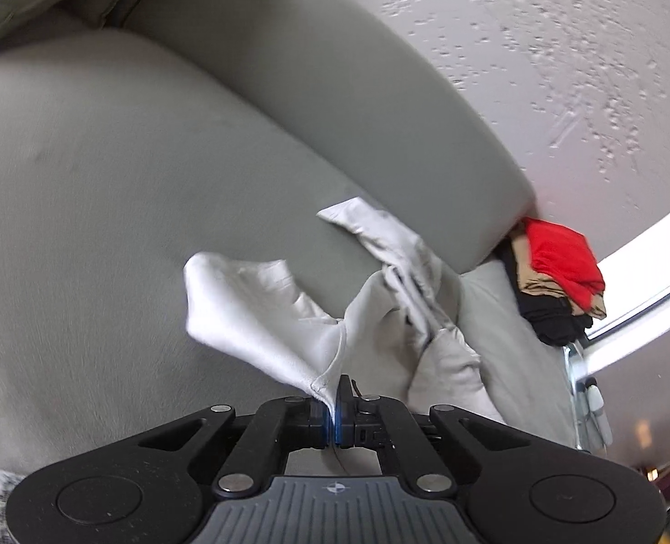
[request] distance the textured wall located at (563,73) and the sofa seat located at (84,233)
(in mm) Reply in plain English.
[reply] The textured wall located at (563,73) and the sofa seat located at (84,233) are 816mm apart.
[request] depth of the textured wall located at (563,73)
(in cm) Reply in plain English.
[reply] Along the camera's viewing axis, the textured wall located at (563,73) is 49.7cm out.
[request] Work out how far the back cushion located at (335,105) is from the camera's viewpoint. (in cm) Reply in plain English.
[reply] In camera coordinates, the back cushion located at (335,105) has a depth of 51.6cm.
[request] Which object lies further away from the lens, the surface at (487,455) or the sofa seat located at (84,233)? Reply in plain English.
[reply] Comparing how far the surface at (487,455) and the sofa seat located at (84,233) are from the camera, the farther is the sofa seat located at (84,233).
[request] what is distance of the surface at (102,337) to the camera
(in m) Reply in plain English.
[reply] Measured from the camera, the surface at (102,337) is 0.163m away.
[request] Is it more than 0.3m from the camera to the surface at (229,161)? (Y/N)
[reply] Y
